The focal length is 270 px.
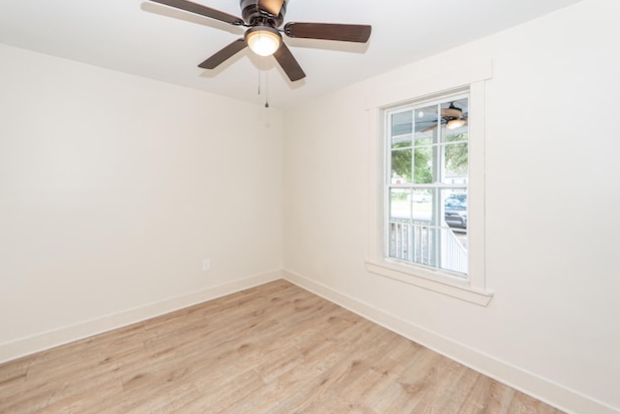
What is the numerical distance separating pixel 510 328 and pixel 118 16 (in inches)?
136

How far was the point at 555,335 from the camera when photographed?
1.73 meters

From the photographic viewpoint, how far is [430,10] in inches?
67.9

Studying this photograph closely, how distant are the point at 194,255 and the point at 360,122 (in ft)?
7.93

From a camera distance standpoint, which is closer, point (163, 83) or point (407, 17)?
point (407, 17)

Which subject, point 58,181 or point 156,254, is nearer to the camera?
point 58,181

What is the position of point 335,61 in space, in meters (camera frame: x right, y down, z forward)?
(0.22, -1.30, 2.41)

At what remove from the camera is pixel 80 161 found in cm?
241

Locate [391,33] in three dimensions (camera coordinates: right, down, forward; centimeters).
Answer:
(59, -127, 197)

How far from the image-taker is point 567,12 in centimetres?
166

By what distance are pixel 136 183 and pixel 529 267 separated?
3452mm

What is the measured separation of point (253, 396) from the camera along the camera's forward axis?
1770 millimetres

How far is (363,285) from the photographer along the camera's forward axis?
9.48 feet

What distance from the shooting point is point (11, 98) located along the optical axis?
2.11 metres

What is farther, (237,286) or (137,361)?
(237,286)

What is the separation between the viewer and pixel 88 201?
8.07ft

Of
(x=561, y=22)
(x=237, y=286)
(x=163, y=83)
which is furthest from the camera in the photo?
(x=237, y=286)

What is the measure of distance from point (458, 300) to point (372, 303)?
0.87m

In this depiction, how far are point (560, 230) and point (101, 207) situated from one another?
3678mm

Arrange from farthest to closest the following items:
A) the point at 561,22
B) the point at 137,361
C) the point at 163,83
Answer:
the point at 163,83 > the point at 137,361 > the point at 561,22

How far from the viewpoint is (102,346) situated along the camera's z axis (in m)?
2.31

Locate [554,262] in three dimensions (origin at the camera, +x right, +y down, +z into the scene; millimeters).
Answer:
(1569, 356, 1732)

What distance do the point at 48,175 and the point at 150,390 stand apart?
77.9 inches
